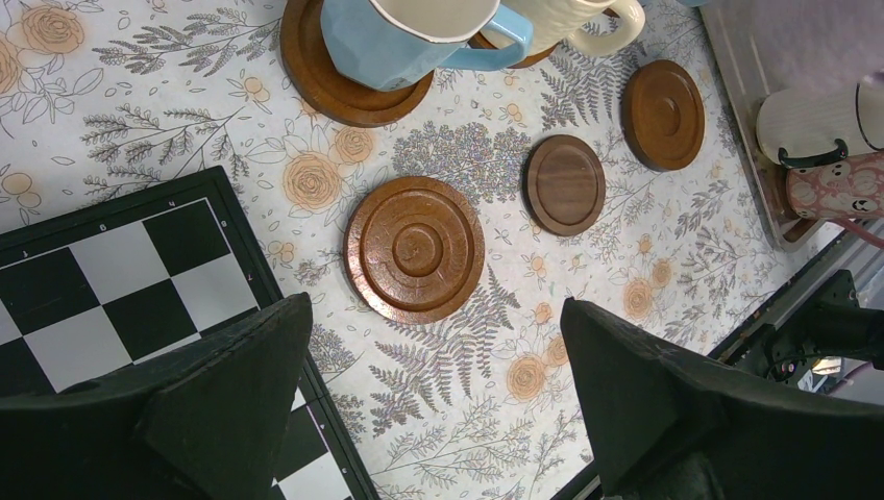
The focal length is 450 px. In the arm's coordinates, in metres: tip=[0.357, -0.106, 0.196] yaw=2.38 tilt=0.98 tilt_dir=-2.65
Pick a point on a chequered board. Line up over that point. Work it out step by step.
Chequered board: pixel (127, 283)
Spot straight below the gripper: (331, 290)
Error right in the image ≈ -0.117 m
Error up in the image ≈ 0.006 m
Image right, in the arm's axes = (cos(yaw), sin(yaw)) = (cos(2.38), sin(2.38)) = (-0.724, 0.690)
Image up, in the arm's axes = (-sin(yaw), cos(yaw)) = (-0.690, -0.724)
Move = error right * image right + error up * image up = -0.117 * (-0.724, 0.690) + 0.006 * (-0.690, -0.724) = (0.081, -0.085) m
New position = tip + move = (0.357, -0.106) + (0.081, -0.085) = (0.438, -0.191) m
Length of the move = sqrt(0.081^2 + (-0.085)^2) = 0.117 m
Lined up already (within 0.02 m)? 0.117 >= 0.02, so no
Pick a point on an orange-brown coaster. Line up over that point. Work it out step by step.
Orange-brown coaster: pixel (664, 119)
Spot straight below the gripper: (331, 290)
Error right in the image ≈ 0.326 m
Error up in the image ≈ 0.167 m
Image right, in the arm's axes = (cos(yaw), sin(yaw)) = (cos(2.38), sin(2.38)) = (-0.724, 0.690)
Image up, in the arm's axes = (-sin(yaw), cos(yaw)) = (-0.690, -0.724)
Move = error right * image right + error up * image up = 0.326 * (-0.724, 0.690) + 0.167 * (-0.690, -0.724) = (-0.351, 0.104) m
New position = tip + move = (0.357, -0.106) + (-0.351, 0.104) = (0.006, -0.002) m
Length of the move = sqrt((-0.351)^2 + 0.104^2) = 0.366 m
Lined up already (within 0.02 m)? 0.366 >= 0.02, so no
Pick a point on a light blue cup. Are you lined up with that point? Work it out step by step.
Light blue cup: pixel (394, 39)
Spot straight below the gripper: (331, 290)
Error right in the image ≈ 0.007 m
Error up in the image ≈ 0.129 m
Image right, in the arm's axes = (cos(yaw), sin(yaw)) = (cos(2.38), sin(2.38)) = (-0.724, 0.690)
Image up, in the arm's axes = (-sin(yaw), cos(yaw)) = (-0.690, -0.724)
Move = error right * image right + error up * image up = 0.007 * (-0.724, 0.690) + 0.129 * (-0.690, -0.724) = (-0.094, -0.089) m
New position = tip + move = (0.357, -0.106) + (-0.094, -0.089) = (0.263, -0.195) m
Length of the move = sqrt((-0.094)^2 + (-0.089)^2) = 0.129 m
Lined up (within 0.02 m)? 0.129 >= 0.02, so no
